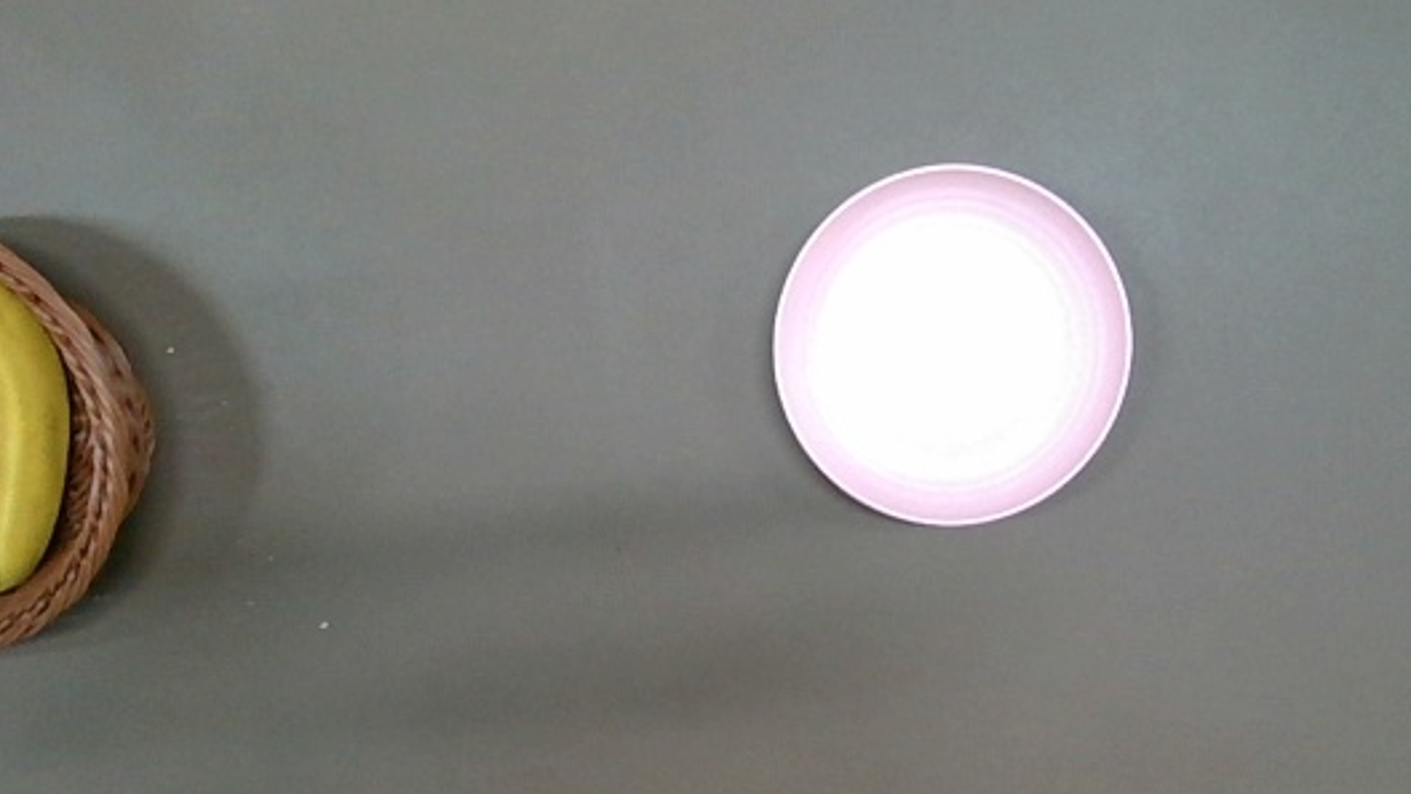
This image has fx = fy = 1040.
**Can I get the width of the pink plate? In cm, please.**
~19.7 centimeters

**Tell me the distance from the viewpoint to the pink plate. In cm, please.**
~58.3 centimeters

